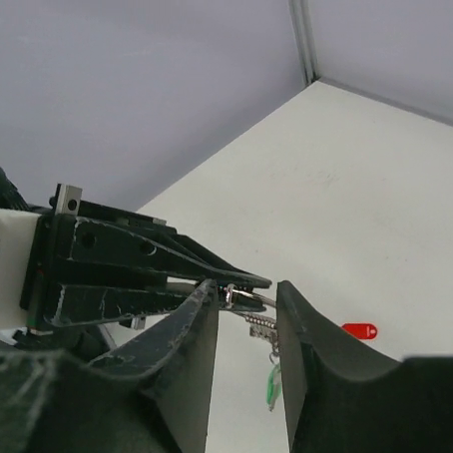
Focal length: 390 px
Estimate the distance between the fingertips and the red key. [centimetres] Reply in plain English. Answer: Around 41.1 centimeters, I'd say.
